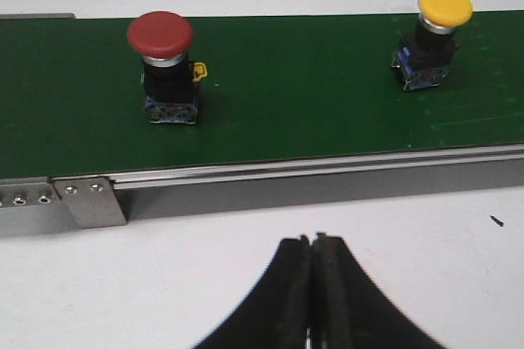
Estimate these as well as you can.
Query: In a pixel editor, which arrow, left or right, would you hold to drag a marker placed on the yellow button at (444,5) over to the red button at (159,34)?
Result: left
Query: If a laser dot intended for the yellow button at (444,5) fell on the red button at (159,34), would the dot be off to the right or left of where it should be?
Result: left
